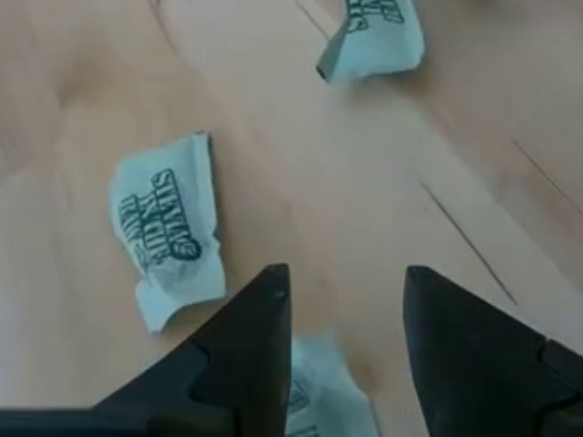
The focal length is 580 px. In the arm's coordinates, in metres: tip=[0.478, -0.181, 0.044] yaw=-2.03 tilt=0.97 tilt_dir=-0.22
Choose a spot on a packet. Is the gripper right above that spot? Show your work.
Packet: at (324, 420)
Going straight down, the gripper lands at: (376, 330)
Offset right in the picture ≈ -0.012 m
Offset up in the picture ≈ -0.018 m
Picture right, in the arm's axes = (cos(yaw), sin(yaw)) = (cos(-2.03), sin(-2.03)) = (-0.443, -0.896)
Picture up, in the arm's axes = (-sin(yaw), cos(yaw)) = (0.896, -0.443)
Move = offset right × picture right + offset up × picture up = -0.012 × (-0.443, -0.896) + (-0.018) × (0.896, -0.443) = (-0.011, 0.019) m
Target = tip + move = (0.478, -0.181) + (-0.011, 0.019) = (0.467, -0.162) m
Distance to move = √((-0.011)² + 0.019²) = 0.022 m
Lined up (within 0.02 m)? 0.022 ≥ 0.02, so no
